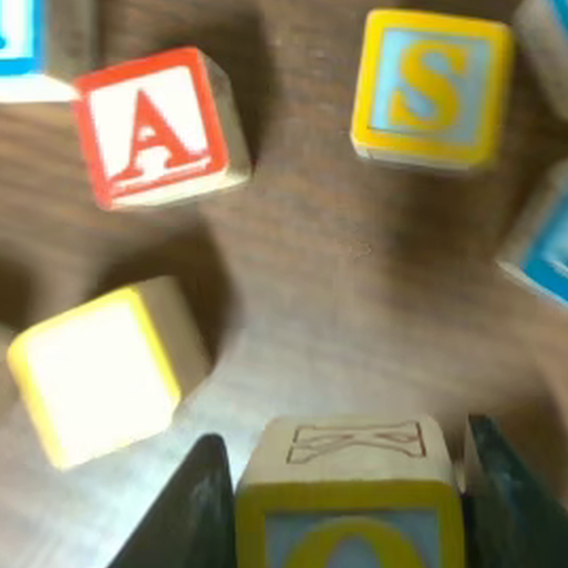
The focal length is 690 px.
Suppose a camera move to centre the yellow-faced cube @ 433,79 is too small. Which side of centre will the yellow-faced cube @ 433,79 still be on, right or left?
right
In OpenGL-style texture coordinates with v = 0 at the bottom of the image, which has the smaller v, the yellow-faced cube @ 433,79 or the yellow block @ 348,477?
the yellow block
